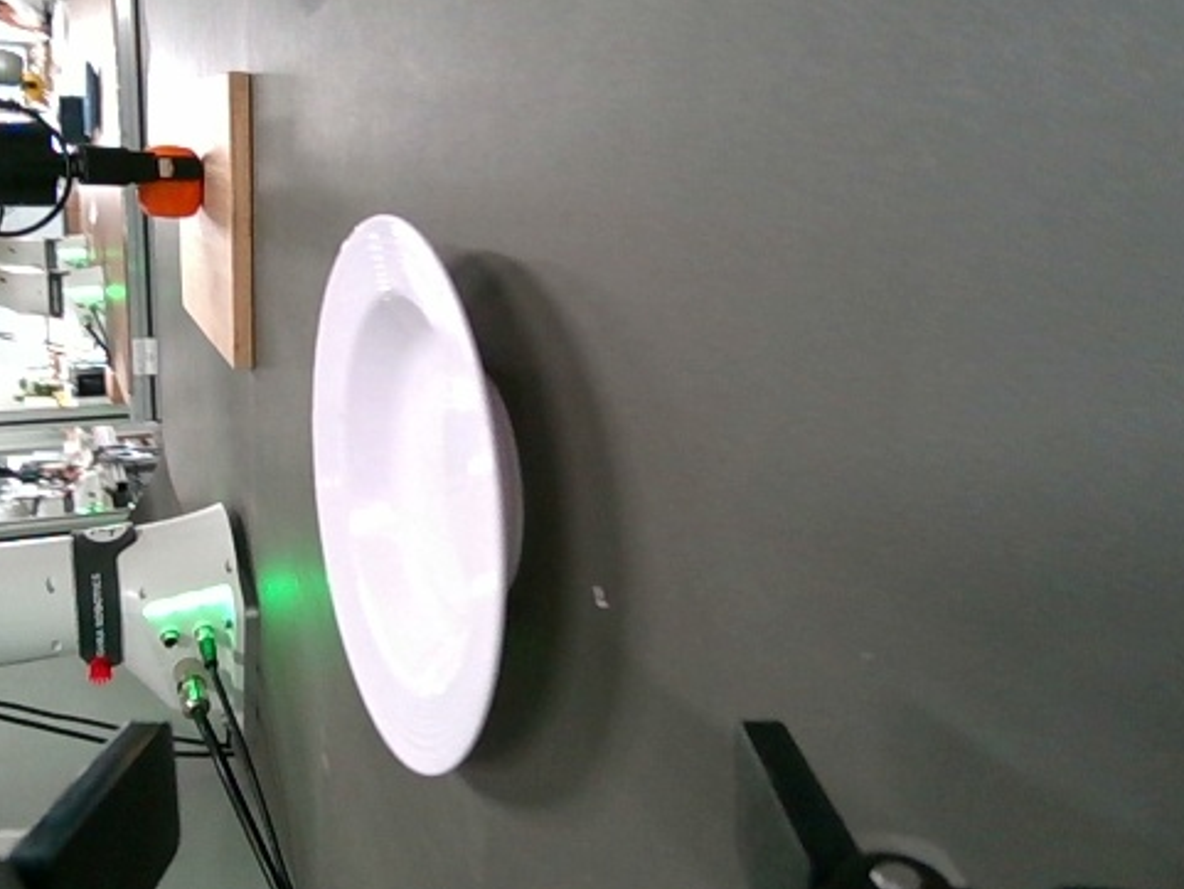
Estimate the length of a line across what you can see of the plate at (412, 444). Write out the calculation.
Actual size: about 20.3 cm
Edge pixels: (383, 219), (452, 768)
Size in the image = sqrt((452 - 383)^2 + (768 - 219)^2) = 553 px
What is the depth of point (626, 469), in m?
0.285
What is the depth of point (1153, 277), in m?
0.147
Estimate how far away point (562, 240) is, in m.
0.311
